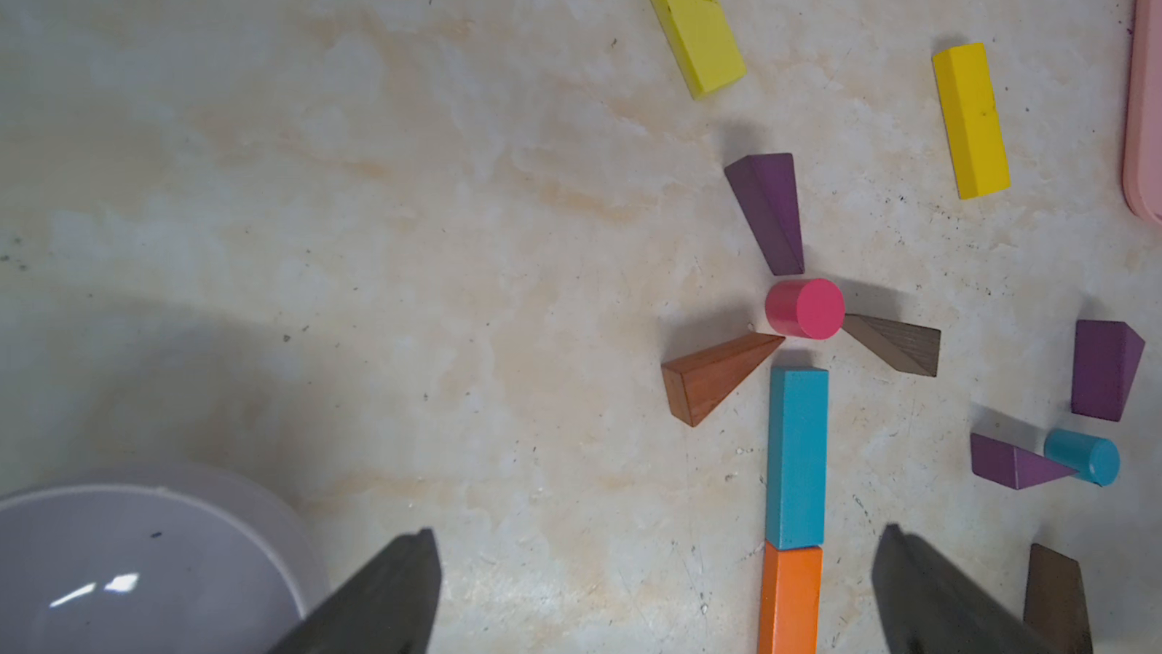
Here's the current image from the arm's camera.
the pink cylinder near (803, 303) long side:
4.0 centimetres.
d(the pink cylinder near (803, 303), the orange bar near (788, 627)):
16.3 centimetres.
the pink cylinder near (803, 303) camera range:
24.9 centimetres.
the blue cylinder near (1080, 451) depth (from camera):
32.1 centimetres.
